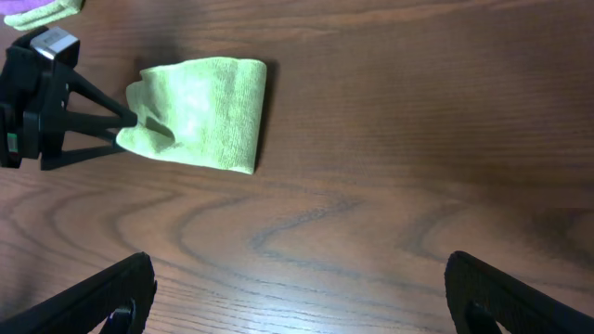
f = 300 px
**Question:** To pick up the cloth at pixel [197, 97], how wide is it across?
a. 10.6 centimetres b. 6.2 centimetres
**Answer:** a

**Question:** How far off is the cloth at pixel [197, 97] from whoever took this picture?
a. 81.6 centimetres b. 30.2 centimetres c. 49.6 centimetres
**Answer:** b

